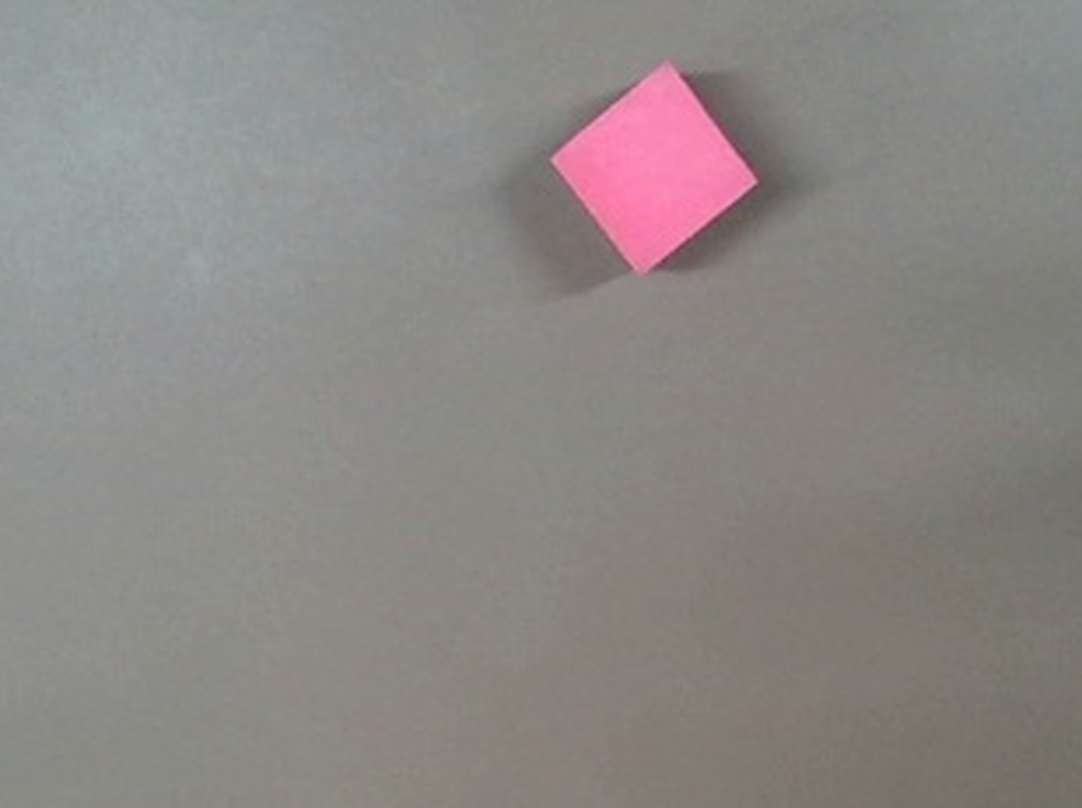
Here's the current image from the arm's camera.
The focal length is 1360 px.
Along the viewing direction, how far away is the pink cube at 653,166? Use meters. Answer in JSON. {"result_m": 0.539}
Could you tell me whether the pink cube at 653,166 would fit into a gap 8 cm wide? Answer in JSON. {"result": true}
